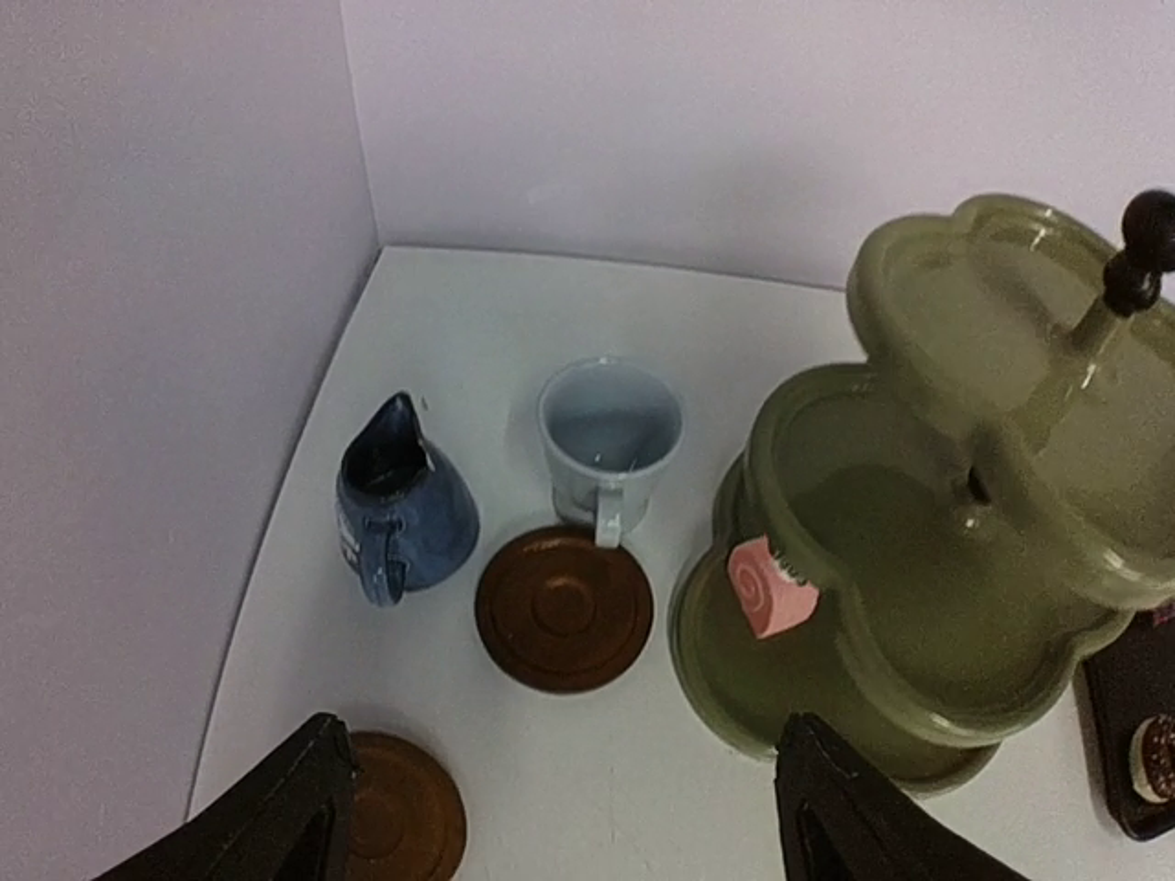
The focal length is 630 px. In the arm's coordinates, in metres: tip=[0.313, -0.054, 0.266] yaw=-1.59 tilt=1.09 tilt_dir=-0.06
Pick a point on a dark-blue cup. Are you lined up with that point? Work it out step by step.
Dark-blue cup: at (410, 524)
Where the gripper would land if lowered straight down: (534, 812)
Error right in the image ≈ -0.076 m
Error up in the image ≈ 0.150 m
Image right, in the arm's axes = (cos(yaw), sin(yaw)) = (cos(-1.59), sin(-1.59)) = (-0.019, -1.000)
Image up, in the arm's axes = (-sin(yaw), cos(yaw)) = (1.000, -0.019)
Move = error right * image right + error up * image up = -0.076 * (-0.019, -1.000) + 0.150 * (1.000, -0.019) = (0.151, 0.073) m
Target = tip + move = (0.313, -0.054) + (0.151, 0.073) = (0.464, 0.019) m
Length of the move = sqrt(0.151^2 + 0.073^2) = 0.168 m
Lined up (within 0.02 m)? 0.168 >= 0.02, so no
